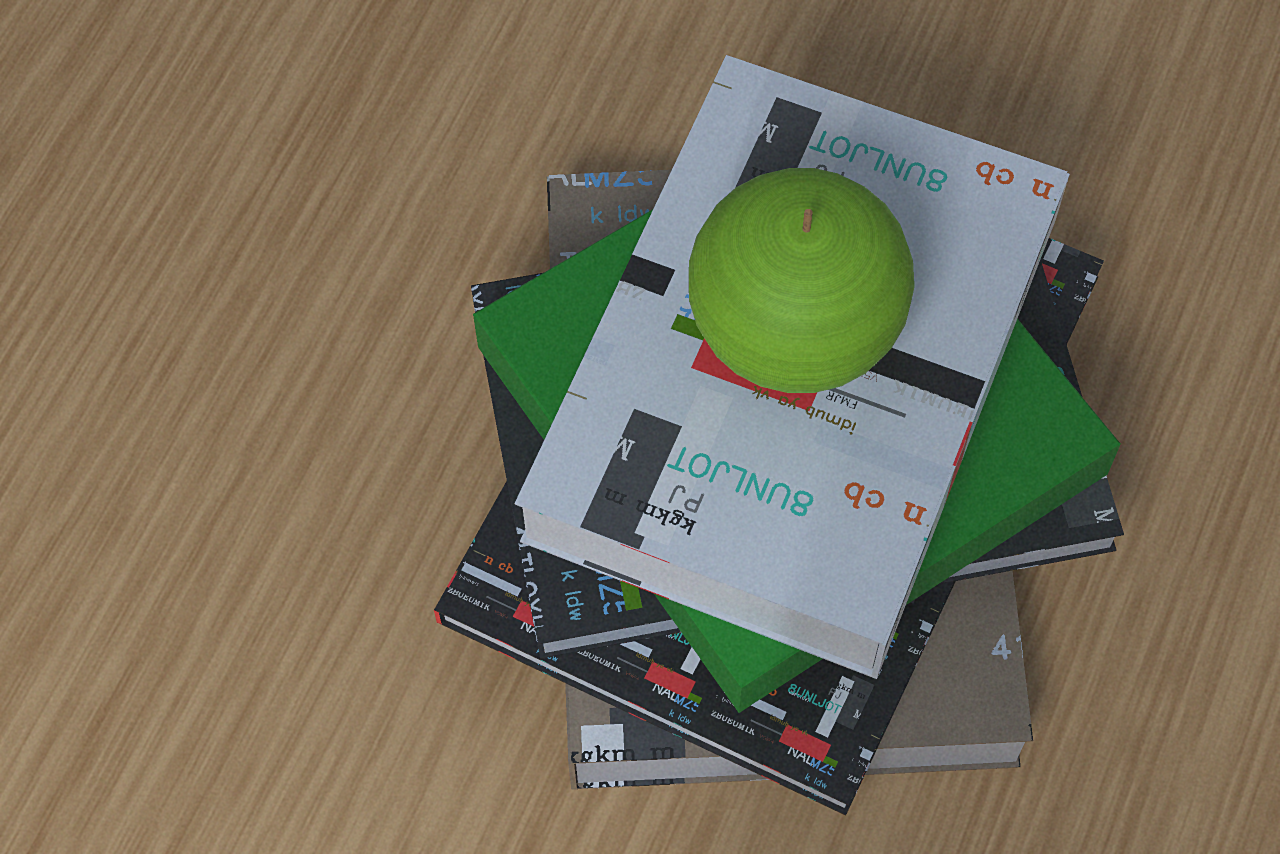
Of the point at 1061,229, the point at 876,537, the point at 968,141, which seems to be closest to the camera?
the point at 876,537

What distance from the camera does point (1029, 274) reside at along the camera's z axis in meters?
0.795

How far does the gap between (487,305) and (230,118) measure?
0.644 feet

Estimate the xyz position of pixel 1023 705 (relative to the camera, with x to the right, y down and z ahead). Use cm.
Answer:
(13.3, 9.7, 82.5)

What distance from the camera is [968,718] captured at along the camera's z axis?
0.823 metres

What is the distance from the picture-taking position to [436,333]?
0.924 m

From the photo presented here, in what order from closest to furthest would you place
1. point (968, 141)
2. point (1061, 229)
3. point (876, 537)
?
point (876, 537) → point (968, 141) → point (1061, 229)

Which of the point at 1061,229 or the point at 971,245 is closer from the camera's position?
the point at 971,245

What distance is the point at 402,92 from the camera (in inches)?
38.19

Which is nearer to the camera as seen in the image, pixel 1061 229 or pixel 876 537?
pixel 876 537

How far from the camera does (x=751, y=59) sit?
97.6cm

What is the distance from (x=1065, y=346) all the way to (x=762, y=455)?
0.478 ft

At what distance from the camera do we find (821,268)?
2.368 ft

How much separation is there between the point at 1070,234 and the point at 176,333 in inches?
13.94

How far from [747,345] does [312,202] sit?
0.278m

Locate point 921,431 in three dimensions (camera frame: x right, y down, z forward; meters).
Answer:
(0.091, 0.001, 0.770)

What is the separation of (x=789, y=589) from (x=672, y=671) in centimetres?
8.5

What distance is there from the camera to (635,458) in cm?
76.6

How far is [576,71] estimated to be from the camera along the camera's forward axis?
38.34 inches

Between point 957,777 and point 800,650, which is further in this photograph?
point 957,777

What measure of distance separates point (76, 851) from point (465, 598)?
165mm

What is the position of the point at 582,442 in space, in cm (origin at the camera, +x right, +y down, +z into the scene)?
(-1.9, 0.5, 76.9)

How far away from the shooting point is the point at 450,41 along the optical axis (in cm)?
98.0
